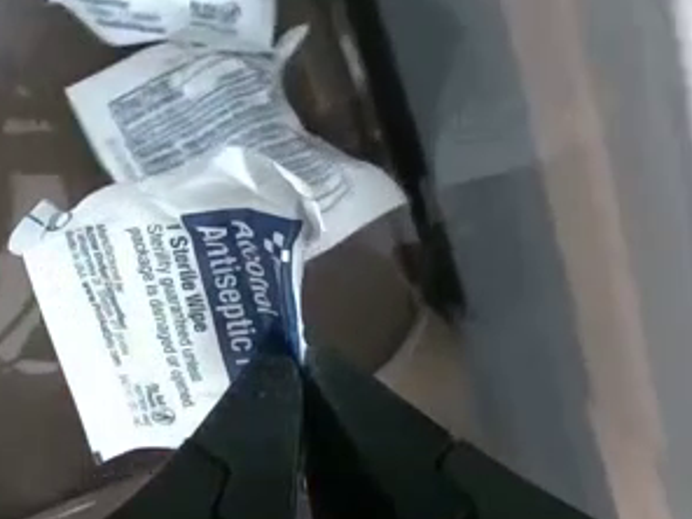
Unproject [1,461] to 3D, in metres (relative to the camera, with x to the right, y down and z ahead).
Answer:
(-0.074, 0.043, 0.154)

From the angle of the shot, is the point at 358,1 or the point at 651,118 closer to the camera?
the point at 651,118

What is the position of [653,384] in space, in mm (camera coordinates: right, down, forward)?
(47, 19, 126)

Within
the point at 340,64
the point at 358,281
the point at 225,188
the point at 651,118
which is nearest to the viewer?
the point at 651,118

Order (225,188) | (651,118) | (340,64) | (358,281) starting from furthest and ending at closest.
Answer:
(358,281), (340,64), (225,188), (651,118)

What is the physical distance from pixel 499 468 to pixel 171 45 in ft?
0.299

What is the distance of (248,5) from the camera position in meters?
0.127

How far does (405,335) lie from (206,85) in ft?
0.252

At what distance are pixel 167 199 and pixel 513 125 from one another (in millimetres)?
57

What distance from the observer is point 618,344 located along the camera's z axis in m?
0.129

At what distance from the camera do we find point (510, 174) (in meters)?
0.133

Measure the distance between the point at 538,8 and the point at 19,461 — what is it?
0.132 m

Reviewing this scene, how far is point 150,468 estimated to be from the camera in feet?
0.542

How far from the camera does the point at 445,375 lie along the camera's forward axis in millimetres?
179

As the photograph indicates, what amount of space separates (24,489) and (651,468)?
4.87 inches

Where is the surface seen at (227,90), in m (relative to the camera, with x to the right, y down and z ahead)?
(-0.021, -0.029, 0.131)

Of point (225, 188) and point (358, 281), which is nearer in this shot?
point (225, 188)

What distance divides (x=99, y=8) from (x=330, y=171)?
4.9 centimetres

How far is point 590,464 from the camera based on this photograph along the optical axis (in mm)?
152

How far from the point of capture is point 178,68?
12.8 centimetres

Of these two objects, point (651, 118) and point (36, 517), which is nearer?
point (651, 118)

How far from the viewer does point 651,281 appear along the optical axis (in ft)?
0.380

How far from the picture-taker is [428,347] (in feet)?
0.584
